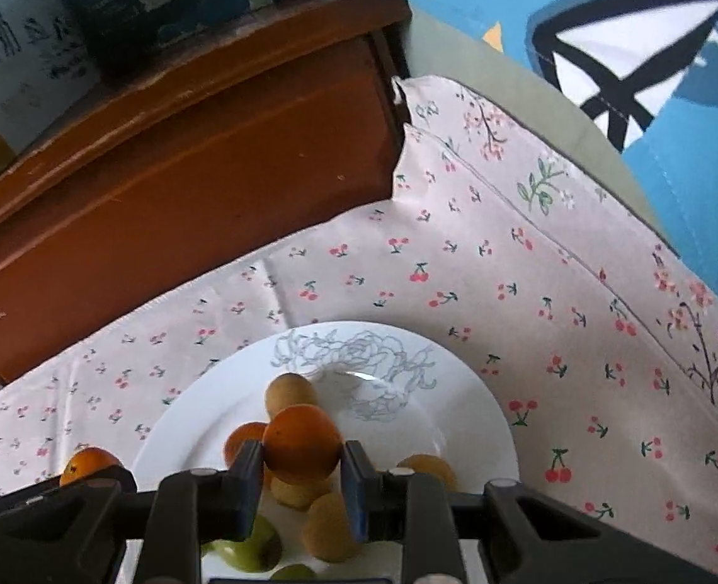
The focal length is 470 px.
**Find out if the spot at column 378, row 85 is farther than 60 cm from the camera
Write 1 for yes and 0 for no.**
0

**closer one? the spot at column 438, row 566 / the plate at column 456, row 421**
the spot at column 438, row 566

**what depth is the spot at column 182, row 460 at
No need to be exact.**
23 cm

**What distance is the spot at column 572, row 517 from the camera at? No need to be exact.**
7 cm

**Distance of the spot at column 285, row 391 from the lens? No need to be exact.**
23 cm

**What is the depth separation between the spot at column 268, row 361 and the spot at column 133, row 41, the farther of the two? No need to be exact.**
17 cm

**how far the spot at column 182, row 460 from the plate at column 456, row 421
No need to be exact.**
15 cm

